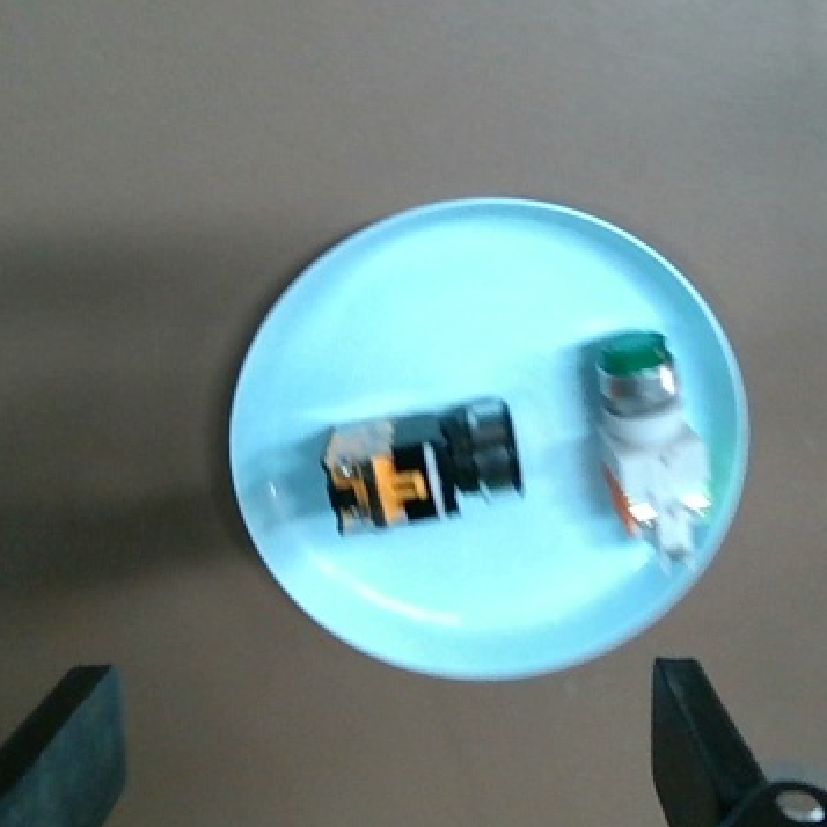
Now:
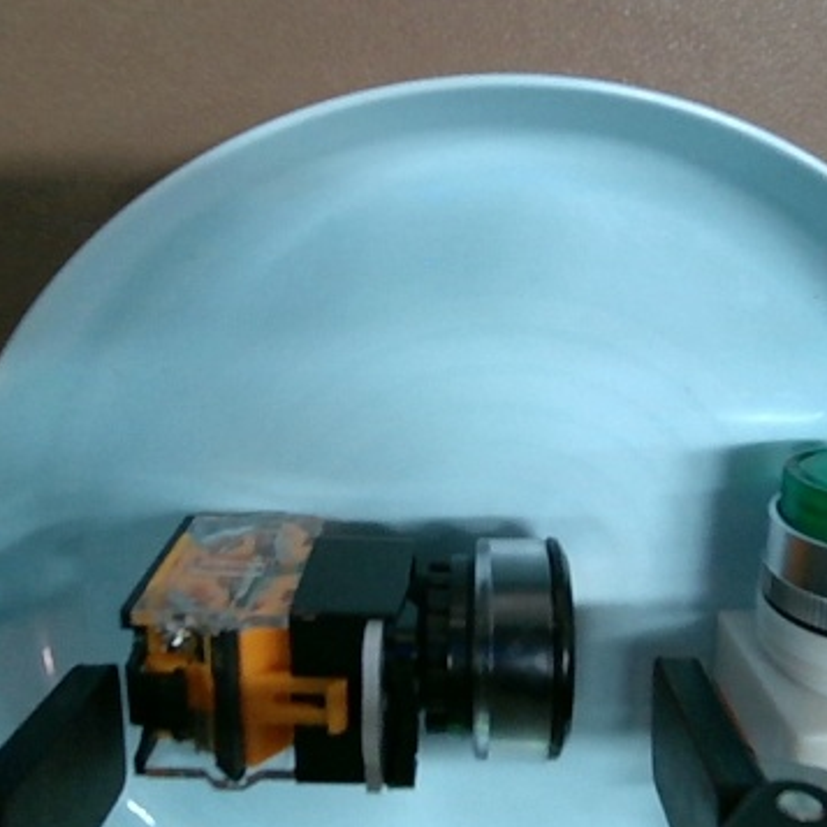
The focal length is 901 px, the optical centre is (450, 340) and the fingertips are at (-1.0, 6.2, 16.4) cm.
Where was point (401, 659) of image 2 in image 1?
[443, 461]
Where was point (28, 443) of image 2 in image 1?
[257, 405]
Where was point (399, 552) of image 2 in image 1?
[433, 419]
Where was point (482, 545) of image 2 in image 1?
[470, 409]
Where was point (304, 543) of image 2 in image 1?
[389, 425]
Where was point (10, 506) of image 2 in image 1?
[254, 435]
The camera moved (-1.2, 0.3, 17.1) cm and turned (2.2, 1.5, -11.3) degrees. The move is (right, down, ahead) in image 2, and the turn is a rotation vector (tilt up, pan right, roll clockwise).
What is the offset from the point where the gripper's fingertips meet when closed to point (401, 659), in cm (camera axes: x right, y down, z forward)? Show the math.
In image 1: (443, 461)
Lens distortion: small
With the camera's turn undone = (443, 461) rotated by (-2.2, -1.5, 11.3) degrees = (392, 490)
Disparity in y = 490 - 659 = -169 px
Pixels from centre = 490 - 340 = 150 px
Depth = (focal length · move down - pixels from centre · move ahead) / disparity = (901 · 0.3 - 150 · 17.1) / (-169) = (270.3 - 2565) / (-169) = -2294.7 / (-169) = 13.6 cm
Right of the camera = (x - centre x) · depth / focal length = (401 - 450) · 13.6 / 901 = -0.7 cm
Down from the camera = (y - centre y) · depth / focal length = (659 - 340) · 13.6 / 901 = 4.8 cm
Offset = (right, down, depth) - fingertips = (-0.7, 4.8, 13.6) - (-1.0, 6.2, 16.4) = (0.3, -1.4, -2.8) cm
Between the fingers? maybe
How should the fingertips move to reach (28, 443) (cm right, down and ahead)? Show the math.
In image 1: (257, 405)
Lens distortion: small
With the camera's turn undone = (257, 405) rotated by (-2.2, -1.5, 11.3) degrees = (219, 398)
Disparity in x = 219 - 28 = 191 px
Pixels from centre = 219 - 450 = -231 px
Depth = (focal length · move right - pixels from centre · move ahead) / disparity = (901 · (-1.2) - (-231) · 17.1) / 191 = (-1081.2 - (-3950.1)) / 191 = 2868.9 / 191 = 15.0 cm
Right of the camera = (x - centre x) · depth / focal length = (28 - 450) · 15.0 / 901 = -7.0 cm
Down from the camera = (y - centre y) · depth / focal length = (443 - 340) · 15.0 / 901 = 1.7 cm
Offset = (right, down, depth) - fingertips = (-7.0, 1.7, 15.0) - (-1.0, 6.2, 16.4) = (-6.0, -4.5, -1.4) cm
Between the fingers? no
